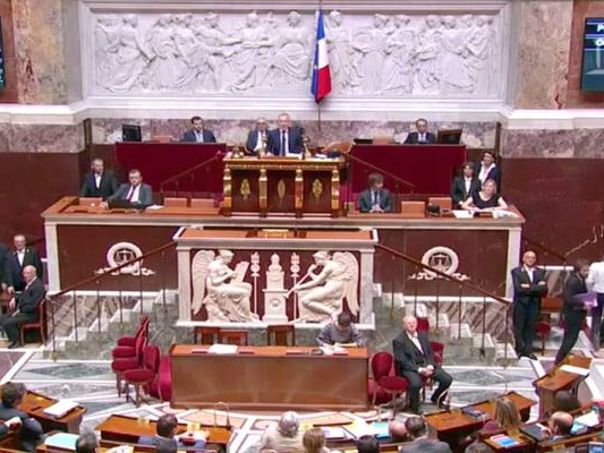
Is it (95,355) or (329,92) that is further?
(329,92)

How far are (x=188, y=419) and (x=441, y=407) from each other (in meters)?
2.92

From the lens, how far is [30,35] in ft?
49.8

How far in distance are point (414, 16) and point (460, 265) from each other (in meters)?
4.69

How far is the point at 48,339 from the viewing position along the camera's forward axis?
45.1ft

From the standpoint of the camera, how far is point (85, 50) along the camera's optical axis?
54.1 feet

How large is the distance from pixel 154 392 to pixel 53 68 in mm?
6205

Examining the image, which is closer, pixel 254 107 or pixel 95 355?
pixel 95 355

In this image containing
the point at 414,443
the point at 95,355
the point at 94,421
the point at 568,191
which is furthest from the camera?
the point at 568,191

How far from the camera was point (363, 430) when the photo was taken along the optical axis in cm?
960

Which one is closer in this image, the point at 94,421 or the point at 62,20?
the point at 94,421

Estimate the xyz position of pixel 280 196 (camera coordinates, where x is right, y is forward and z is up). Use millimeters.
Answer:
(-299, 13701, 416)

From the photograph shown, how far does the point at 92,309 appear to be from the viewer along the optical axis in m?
14.1

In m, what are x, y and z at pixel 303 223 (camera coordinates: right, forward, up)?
(0.02, 13.55, 0.04)

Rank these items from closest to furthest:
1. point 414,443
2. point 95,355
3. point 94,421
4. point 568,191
point 414,443 → point 94,421 → point 95,355 → point 568,191

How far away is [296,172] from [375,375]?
11.1 ft

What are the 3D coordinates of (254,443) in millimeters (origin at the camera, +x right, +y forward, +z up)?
(-503, 10432, -2292)

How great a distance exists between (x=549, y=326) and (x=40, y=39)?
343 inches

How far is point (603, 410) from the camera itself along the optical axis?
30.5 ft

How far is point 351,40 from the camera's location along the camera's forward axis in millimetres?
16496

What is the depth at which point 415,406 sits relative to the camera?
11.2 m

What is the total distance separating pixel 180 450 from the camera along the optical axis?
8706 mm

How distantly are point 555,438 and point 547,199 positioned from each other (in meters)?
7.27
